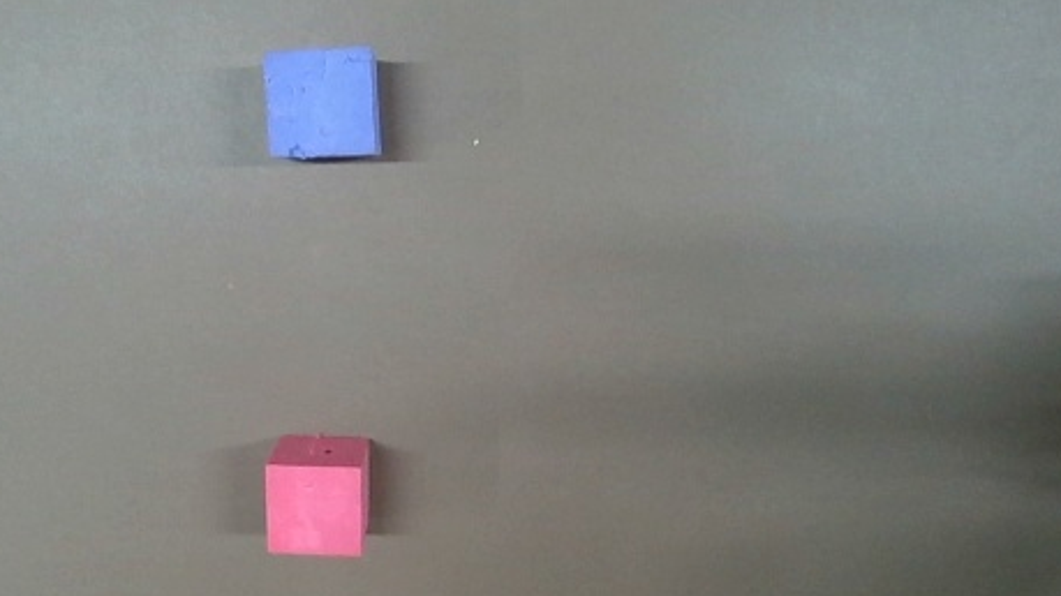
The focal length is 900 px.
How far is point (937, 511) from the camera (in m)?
0.60
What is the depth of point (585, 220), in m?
0.57
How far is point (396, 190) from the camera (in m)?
0.57
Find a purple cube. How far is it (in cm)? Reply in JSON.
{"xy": [320, 105], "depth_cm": 50.3}
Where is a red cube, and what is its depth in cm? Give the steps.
Location: (315, 495)
Edges: (314, 556), (319, 436)
Apparent span = √((319 − 314)² + (556 − 436)²) = 120 px
Real span ≈ 7.8 cm
Depth = focal length × real span ÷ apparent span = 900 × 7.8 ÷ 120 = 58.5 cm
